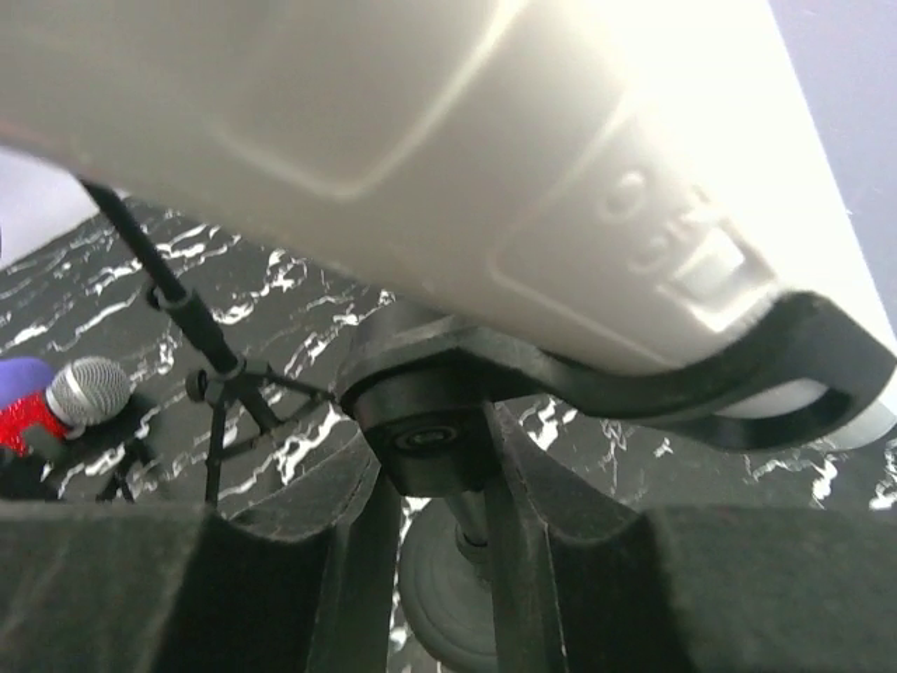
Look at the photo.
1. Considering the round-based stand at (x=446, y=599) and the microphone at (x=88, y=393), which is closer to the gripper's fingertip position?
round-based stand
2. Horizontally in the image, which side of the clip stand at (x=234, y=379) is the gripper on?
right
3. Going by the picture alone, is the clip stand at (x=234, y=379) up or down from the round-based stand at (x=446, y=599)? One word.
up
